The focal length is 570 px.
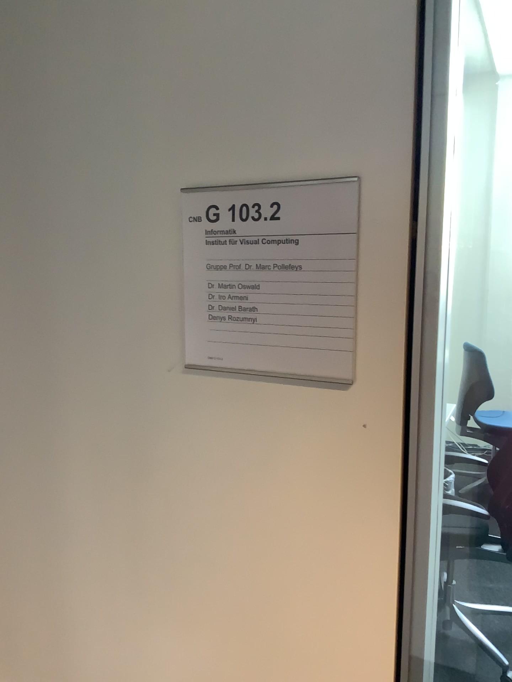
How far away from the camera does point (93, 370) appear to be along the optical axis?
770mm

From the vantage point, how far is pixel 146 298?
2.35 feet

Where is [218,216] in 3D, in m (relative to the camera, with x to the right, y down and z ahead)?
(-0.04, -0.14, 0.65)

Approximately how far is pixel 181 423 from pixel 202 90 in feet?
1.30

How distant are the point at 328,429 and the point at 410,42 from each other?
15.8 inches

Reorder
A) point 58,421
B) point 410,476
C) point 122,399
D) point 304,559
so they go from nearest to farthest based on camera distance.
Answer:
point 410,476 → point 304,559 → point 122,399 → point 58,421

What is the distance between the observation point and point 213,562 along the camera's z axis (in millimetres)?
720

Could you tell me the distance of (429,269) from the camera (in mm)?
560

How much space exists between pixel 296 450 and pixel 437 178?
0.33m

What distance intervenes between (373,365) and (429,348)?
2.4 inches

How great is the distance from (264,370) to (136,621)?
0.42 metres

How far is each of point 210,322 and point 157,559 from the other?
334 millimetres

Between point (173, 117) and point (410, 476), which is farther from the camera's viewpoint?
point (173, 117)

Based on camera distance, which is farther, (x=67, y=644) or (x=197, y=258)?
(x=67, y=644)

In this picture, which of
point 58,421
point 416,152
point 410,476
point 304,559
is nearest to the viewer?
point 416,152

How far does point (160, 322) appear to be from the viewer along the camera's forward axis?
2.33 ft

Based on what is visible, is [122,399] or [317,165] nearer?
[317,165]

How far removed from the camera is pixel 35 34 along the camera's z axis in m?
0.75

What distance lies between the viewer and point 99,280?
745 mm

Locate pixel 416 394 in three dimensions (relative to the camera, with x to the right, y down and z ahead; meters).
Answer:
(0.17, 0.06, 0.59)

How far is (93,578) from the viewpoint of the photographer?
2.69ft

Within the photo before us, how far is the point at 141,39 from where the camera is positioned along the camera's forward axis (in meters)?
0.67

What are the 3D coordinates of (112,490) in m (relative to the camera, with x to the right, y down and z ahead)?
(-0.20, 0.21, 0.78)
